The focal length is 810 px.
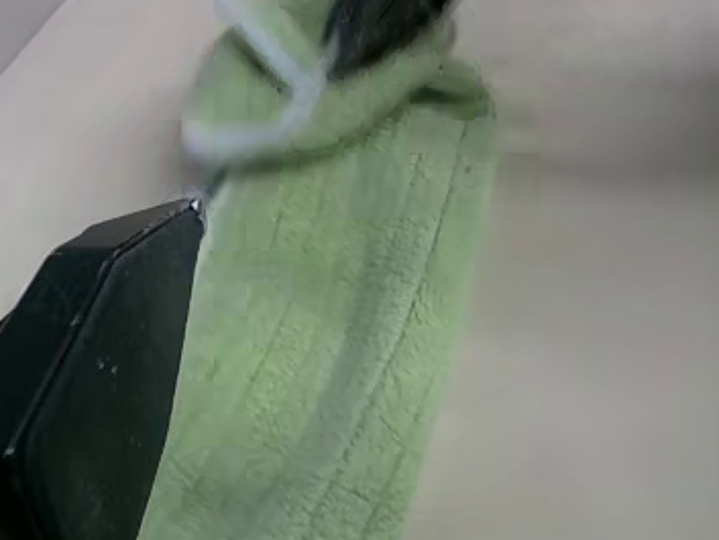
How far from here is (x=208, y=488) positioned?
245mm

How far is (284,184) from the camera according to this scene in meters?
0.297

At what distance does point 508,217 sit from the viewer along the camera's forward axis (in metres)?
0.294

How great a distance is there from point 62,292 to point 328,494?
0.177 metres

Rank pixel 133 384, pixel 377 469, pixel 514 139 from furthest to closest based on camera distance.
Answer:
pixel 514 139 > pixel 377 469 > pixel 133 384

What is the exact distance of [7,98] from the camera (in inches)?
15.65

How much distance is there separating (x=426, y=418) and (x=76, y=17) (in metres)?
0.312

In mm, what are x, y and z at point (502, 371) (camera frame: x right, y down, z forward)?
(45, 32, 259)

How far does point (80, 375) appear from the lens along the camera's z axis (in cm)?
6.9

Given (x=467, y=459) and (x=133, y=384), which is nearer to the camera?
(x=133, y=384)

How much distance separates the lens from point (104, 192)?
33.5 centimetres

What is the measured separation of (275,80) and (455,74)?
0.071 metres

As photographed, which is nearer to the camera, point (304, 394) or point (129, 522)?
point (129, 522)

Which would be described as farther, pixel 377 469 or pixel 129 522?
pixel 377 469

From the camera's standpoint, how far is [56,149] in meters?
0.363

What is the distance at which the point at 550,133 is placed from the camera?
12.48 inches

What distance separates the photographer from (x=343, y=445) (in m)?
0.248

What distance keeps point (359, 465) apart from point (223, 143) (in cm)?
12.7

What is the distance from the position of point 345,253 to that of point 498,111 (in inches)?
3.71

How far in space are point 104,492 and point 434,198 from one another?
9.17 inches

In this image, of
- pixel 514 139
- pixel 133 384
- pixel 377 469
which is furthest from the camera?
pixel 514 139

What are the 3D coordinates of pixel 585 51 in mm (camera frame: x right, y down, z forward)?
(100, -97, 348)

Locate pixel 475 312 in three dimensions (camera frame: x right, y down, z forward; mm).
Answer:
(39, 14, 273)
